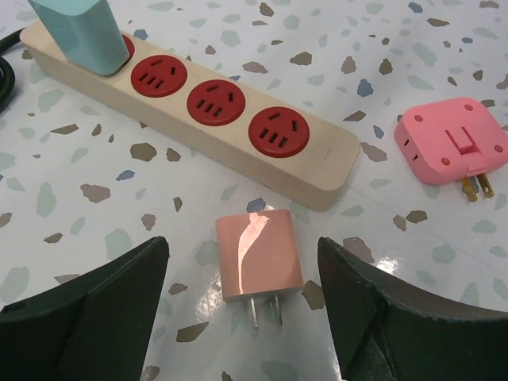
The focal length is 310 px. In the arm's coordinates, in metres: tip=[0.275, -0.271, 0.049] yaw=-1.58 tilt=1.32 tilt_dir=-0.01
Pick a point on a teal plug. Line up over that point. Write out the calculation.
Teal plug: at (82, 27)
Going straight down, the gripper lands at: (243, 250)
Error right in the picture: about -0.088 m
Error up in the picture: about 0.113 m
Picture right, in the arm's axes = (cos(yaw), sin(yaw)) = (cos(-1.58), sin(-1.58)) = (-0.009, -1.000)
Picture up, in the arm's axes = (-sin(yaw), cos(yaw)) = (1.000, -0.009)
Move = error right * picture right + error up * picture up = -0.088 * (-0.009, -1.000) + 0.113 * (1.000, -0.009) = (0.114, 0.087) m
New position = tip + move = (0.275, -0.271) + (0.114, 0.087) = (0.389, -0.184) m
Length of the move = sqrt(0.114^2 + 0.087^2) = 0.143 m
Lined up before the move (within 0.02 m)? 0.143 >= 0.02, so no
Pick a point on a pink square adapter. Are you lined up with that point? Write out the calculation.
Pink square adapter: at (258, 253)
Going straight down, the gripper lands at: (243, 250)
Error right in the picture: about 0.008 m
Error up in the picture: about -0.002 m
Picture right, in the arm's axes = (cos(yaw), sin(yaw)) = (cos(-1.58), sin(-1.58)) = (-0.009, -1.000)
Picture up, in the arm's axes = (-sin(yaw), cos(yaw)) = (1.000, -0.009)
Move = error right * picture right + error up * picture up = 0.008 * (-0.009, -1.000) + (-0.002) * (1.000, -0.009) = (-0.002, -0.008) m
New position = tip + move = (0.275, -0.271) + (-0.002, -0.008) = (0.273, -0.279) m
Length of the move = sqrt((-0.002)^2 + (-0.008)^2) = 0.008 m
Lined up (within 0.02 m)? 0.008 < 0.02, so yes
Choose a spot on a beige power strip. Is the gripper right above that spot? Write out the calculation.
Beige power strip: at (311, 176)
Going straight down, the gripper lands at: (243, 250)
Error right in the picture: about 0.039 m
Error up in the picture: about 0.042 m
Picture right, in the arm's axes = (cos(yaw), sin(yaw)) = (cos(-1.58), sin(-1.58)) = (-0.009, -1.000)
Picture up, in the arm's axes = (-sin(yaw), cos(yaw)) = (1.000, -0.009)
Move = error right * picture right + error up * picture up = 0.039 * (-0.009, -1.000) + 0.042 * (1.000, -0.009) = (0.042, -0.039) m
New position = tip + move = (0.275, -0.271) + (0.042, -0.039) = (0.317, -0.310) m
Length of the move = sqrt(0.042^2 + (-0.039)^2) = 0.057 m
Lined up (within 0.02 m)? 0.057 >= 0.02, so no
